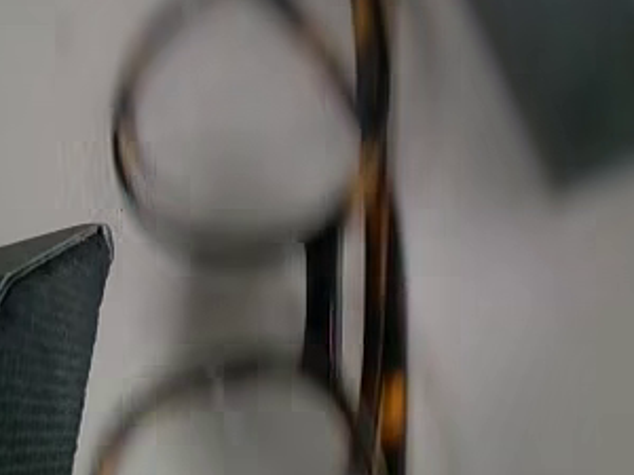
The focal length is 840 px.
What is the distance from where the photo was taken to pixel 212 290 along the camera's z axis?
5.39 inches

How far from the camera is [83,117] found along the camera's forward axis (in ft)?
0.46

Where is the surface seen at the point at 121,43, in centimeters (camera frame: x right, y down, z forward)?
(-3.4, -3.4, 14.3)

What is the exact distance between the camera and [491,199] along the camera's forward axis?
14.4 cm

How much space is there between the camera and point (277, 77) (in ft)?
0.48

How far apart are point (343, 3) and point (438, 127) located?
2.9 cm

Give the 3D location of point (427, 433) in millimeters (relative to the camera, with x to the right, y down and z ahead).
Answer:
(18, 31, 136)

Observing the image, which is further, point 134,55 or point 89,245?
point 134,55

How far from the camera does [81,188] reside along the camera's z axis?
13.8cm

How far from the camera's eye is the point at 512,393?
137 mm

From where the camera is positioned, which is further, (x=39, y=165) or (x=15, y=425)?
(x=39, y=165)

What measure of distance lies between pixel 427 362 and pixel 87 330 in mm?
63

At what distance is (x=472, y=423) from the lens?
136mm

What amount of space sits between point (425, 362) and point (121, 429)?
0.05 metres

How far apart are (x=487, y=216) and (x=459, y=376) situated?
2.8 cm

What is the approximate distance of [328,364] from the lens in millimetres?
137

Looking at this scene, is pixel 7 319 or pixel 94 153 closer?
pixel 7 319

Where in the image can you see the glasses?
[263,368]
